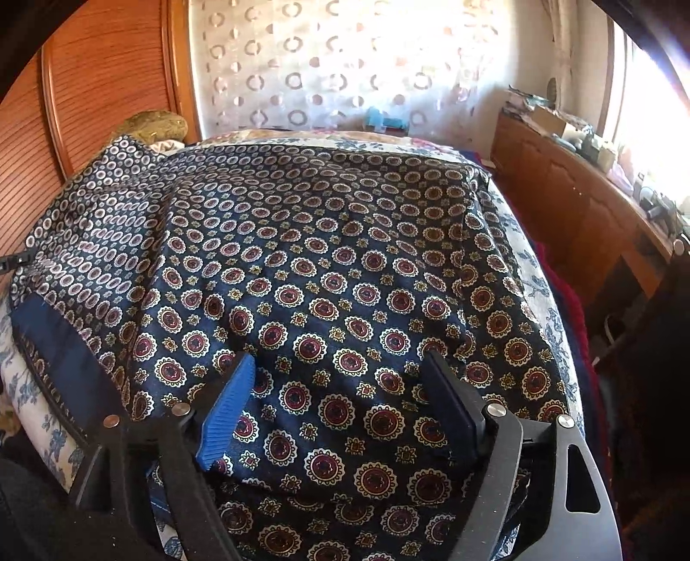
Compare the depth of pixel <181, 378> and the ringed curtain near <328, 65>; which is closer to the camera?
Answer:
pixel <181, 378>
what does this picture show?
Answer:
A gripper's view of a bed covered by a large patterned cloth, in a room with wooden furniture and a bright window.
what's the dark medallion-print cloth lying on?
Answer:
on the bed
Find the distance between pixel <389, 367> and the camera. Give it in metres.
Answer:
0.114
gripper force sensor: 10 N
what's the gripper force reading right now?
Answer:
The gripper force sensor reads 10 N.
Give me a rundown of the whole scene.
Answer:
A bedroom with a dark navy cloth, printed with reddish medallions, spread over a bed with a white and blue floral cover. Wooden panelling is on the left, a pale curtain with ring shapes hangs at the back, and a cluttered wooden cabinet runs under a bright window on the right. Two gripper jaws with blue pads reach in from the bottom.
